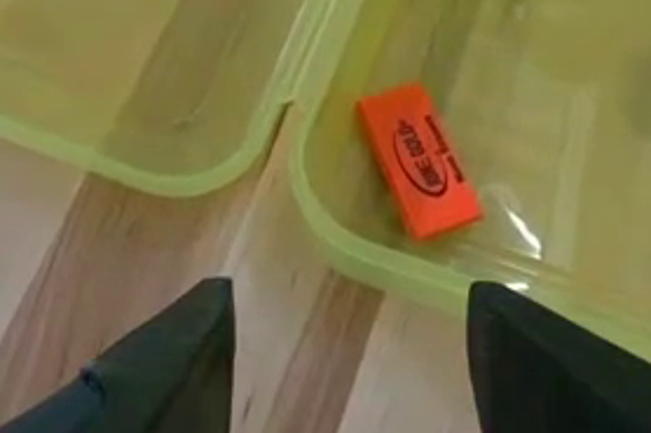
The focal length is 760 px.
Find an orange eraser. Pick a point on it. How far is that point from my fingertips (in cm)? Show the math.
Where the fingertips would meet: at (366, 319), depth ~ 11.0 cm
Orange eraser: at (434, 190), depth ~ 21.3 cm
Ahead = object depth - fingertip depth = 21.3 - 11.0 = 10.3 cm
Right of the fingertips ~ 2.8 cm
Down from the fingertips ~ -1.8 cm
Distance = sqrt(ahead**2 + right**2 + down**2) = sqrt(10.3**2 + 2.8**2 + (-1.8)**2) = 10.8 cm
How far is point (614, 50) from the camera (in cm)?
25.0
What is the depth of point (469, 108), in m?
0.23
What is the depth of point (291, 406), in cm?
19.7
